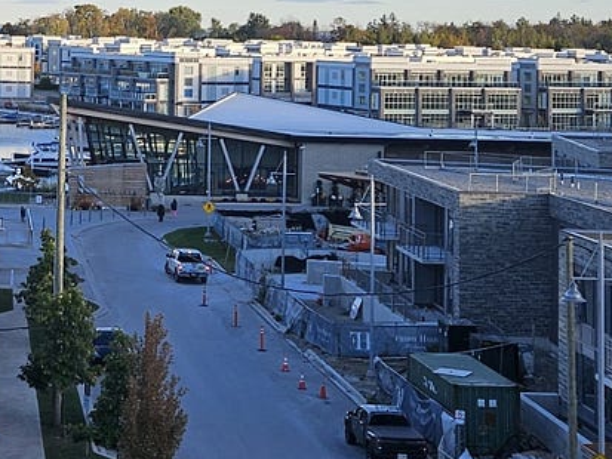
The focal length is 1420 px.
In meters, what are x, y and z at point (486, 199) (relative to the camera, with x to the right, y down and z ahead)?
(5.81, -1.01, 47.36)

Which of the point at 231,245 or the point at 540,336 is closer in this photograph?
the point at 540,336

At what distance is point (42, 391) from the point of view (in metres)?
38.2

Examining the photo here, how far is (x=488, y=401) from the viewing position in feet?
112

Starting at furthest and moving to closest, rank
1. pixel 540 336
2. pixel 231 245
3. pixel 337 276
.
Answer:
pixel 231 245, pixel 337 276, pixel 540 336

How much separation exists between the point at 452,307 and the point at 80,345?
58.7 ft

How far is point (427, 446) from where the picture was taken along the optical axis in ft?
113

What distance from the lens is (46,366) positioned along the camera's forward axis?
3391cm

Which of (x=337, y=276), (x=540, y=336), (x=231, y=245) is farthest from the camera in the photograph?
(x=231, y=245)

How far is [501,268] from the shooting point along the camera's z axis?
4722cm

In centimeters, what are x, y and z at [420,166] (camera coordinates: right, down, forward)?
(474, -268, 6100)

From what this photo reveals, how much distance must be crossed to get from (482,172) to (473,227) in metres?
7.15

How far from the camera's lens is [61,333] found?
3389cm

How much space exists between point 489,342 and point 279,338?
300 inches

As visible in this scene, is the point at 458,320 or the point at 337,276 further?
the point at 337,276

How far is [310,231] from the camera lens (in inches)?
3094

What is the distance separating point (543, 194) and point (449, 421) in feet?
50.9

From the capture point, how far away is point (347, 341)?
4650cm

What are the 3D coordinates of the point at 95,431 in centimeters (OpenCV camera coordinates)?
(-448, 431, 3007)

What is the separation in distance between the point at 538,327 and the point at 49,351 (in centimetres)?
1852

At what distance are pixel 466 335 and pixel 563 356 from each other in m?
6.44

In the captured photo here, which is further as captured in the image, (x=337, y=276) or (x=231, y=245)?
(x=231, y=245)

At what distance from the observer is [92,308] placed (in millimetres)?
37472
